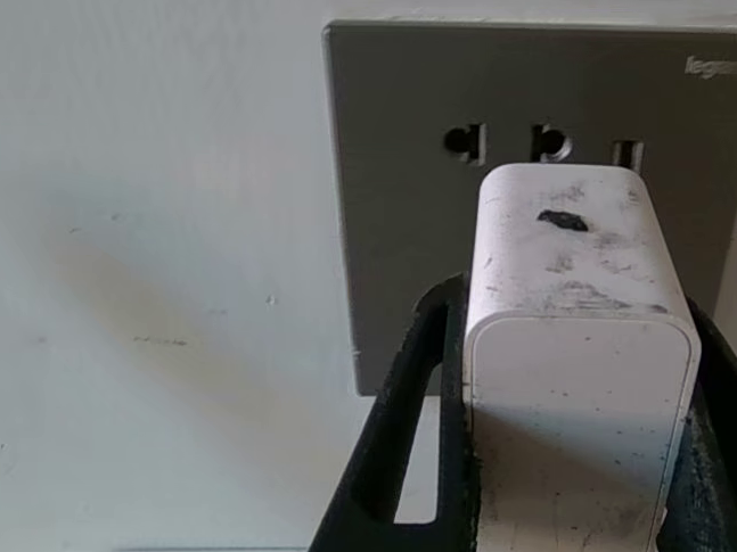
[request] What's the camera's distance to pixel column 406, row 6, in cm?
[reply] 15.4 cm
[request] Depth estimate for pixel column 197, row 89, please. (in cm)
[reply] 16.7 cm
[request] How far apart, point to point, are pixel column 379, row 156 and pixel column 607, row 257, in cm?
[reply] 7.2 cm
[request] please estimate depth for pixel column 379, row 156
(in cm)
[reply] 16.0 cm
